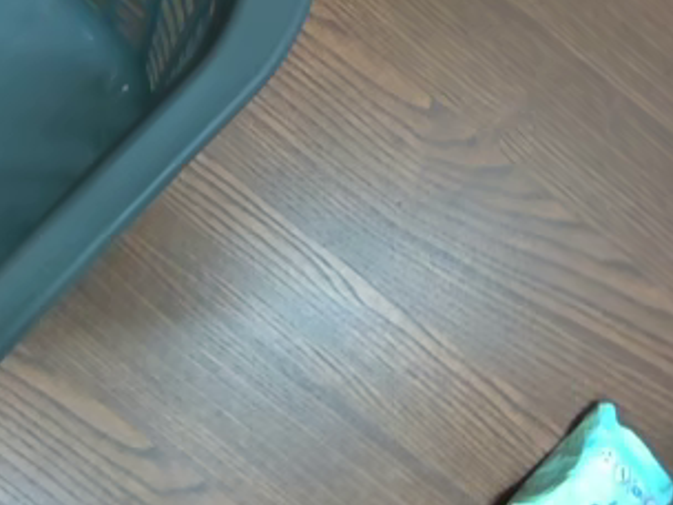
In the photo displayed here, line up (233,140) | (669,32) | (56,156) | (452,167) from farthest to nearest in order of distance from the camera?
(669,32)
(452,167)
(233,140)
(56,156)

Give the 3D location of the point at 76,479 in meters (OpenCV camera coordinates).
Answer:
(-0.160, 0.139, 0.433)

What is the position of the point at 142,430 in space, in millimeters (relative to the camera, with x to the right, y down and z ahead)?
(-121, 110, 442)

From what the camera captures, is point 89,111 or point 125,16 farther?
point 89,111

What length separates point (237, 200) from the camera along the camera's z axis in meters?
0.454

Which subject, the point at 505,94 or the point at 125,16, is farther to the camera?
the point at 505,94

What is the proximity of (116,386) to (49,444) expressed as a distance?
53 millimetres

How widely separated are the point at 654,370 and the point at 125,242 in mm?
366

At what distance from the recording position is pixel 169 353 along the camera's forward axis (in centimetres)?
44.5

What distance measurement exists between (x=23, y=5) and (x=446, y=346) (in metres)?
0.345

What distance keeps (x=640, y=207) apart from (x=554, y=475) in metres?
0.190

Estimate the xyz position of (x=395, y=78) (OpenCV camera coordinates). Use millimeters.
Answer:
(37, -115, 477)

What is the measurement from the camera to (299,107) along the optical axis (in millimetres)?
463

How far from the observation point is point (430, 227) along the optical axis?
1.585ft

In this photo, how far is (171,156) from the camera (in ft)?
0.577

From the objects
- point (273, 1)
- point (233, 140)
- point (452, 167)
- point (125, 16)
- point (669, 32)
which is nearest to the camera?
point (273, 1)

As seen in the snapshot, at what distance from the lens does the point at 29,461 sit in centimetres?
42.6

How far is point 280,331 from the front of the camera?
0.460 meters

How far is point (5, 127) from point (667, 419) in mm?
476

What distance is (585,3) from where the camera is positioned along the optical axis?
508 millimetres

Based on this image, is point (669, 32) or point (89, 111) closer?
point (89, 111)

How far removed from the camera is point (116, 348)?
437 mm

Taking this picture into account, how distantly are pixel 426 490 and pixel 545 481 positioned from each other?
0.076m
